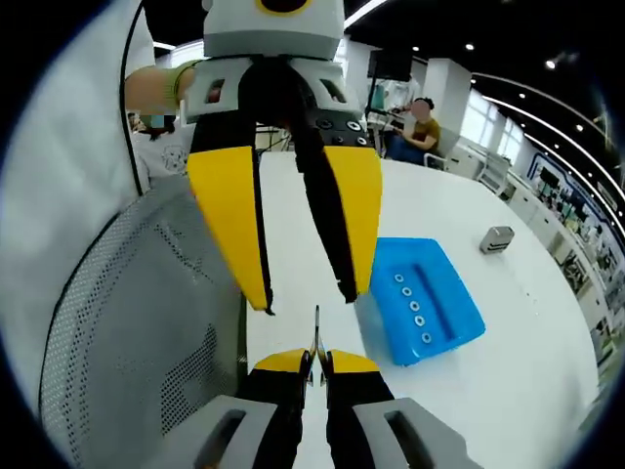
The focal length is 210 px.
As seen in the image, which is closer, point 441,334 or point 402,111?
point 441,334

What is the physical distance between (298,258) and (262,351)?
0.480ft

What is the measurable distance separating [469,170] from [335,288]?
318.9 centimetres

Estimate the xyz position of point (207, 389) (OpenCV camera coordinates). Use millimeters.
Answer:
(-110, 143, 152)

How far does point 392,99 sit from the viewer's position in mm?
1874

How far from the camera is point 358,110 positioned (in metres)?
0.075

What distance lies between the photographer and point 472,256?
13.95 inches

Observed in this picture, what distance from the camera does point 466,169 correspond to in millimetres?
2282

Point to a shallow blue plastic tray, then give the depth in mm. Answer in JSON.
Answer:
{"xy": [460, 317], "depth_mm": 213}

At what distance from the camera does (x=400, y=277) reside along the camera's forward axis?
0.952 ft

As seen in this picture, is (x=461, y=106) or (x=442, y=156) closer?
(x=442, y=156)

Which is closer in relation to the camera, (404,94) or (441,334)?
(441,334)

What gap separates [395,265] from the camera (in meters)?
0.301

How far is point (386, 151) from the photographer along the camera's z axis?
1890 millimetres

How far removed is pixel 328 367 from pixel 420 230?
1.279 feet

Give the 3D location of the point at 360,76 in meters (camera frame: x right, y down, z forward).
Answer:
(0.895, -3.388, 2.924)

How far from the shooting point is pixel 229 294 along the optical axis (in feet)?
0.812

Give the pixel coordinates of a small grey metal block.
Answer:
[495,236]

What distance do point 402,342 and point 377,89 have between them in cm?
199.3
